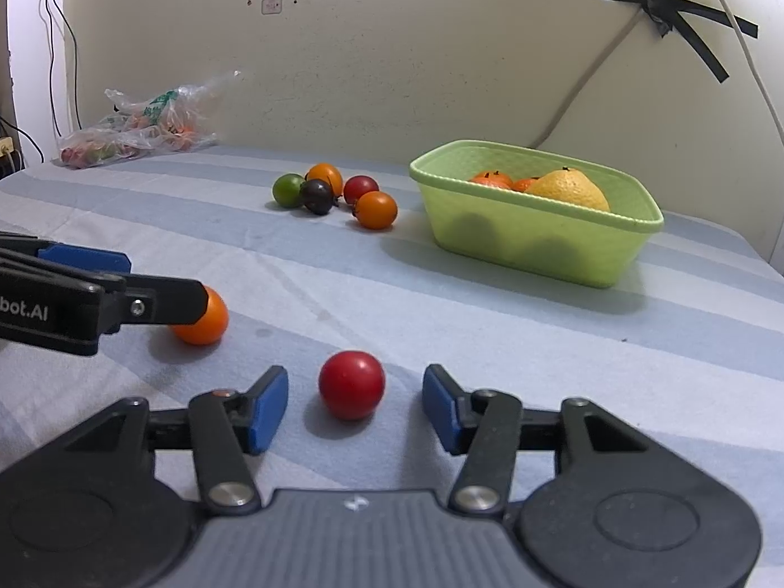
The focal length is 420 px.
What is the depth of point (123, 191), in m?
0.409
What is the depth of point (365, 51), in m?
0.477
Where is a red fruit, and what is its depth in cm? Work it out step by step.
Location: (352, 378)
Opposite edges: (318, 385), (384, 385)
Apparent span = 384 − 318 = 66 px
True span ≈ 2.4 cm
Depth = focal length × true span / apparent span = 420 × 2.4 / 66 = 15.3 cm
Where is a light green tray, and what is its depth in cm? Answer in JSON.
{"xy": [526, 231], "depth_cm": 23.3}
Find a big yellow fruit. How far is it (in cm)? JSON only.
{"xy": [569, 186], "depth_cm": 22.9}
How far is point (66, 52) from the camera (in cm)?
65.7
